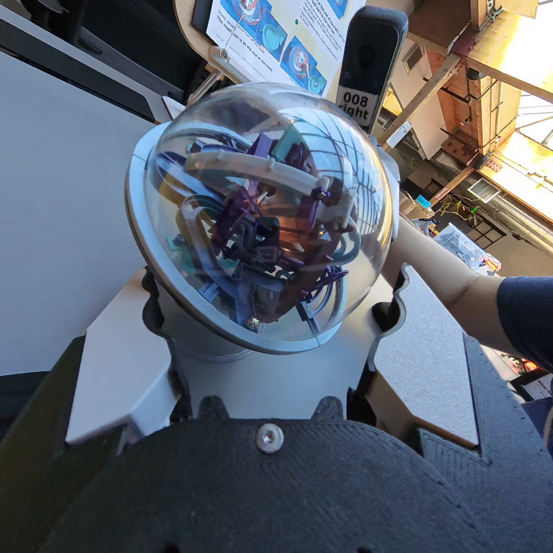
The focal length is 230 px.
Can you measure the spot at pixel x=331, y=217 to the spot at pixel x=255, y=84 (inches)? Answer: 3.3in.
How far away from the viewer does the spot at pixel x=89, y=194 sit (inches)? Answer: 8.1in.
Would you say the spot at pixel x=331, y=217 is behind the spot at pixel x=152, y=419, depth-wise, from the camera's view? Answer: Yes.
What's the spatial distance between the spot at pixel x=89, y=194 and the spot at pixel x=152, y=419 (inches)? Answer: 8.9in.
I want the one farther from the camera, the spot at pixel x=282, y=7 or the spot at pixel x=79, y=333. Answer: The spot at pixel x=282, y=7.
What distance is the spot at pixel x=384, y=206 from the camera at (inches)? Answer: 4.8in.
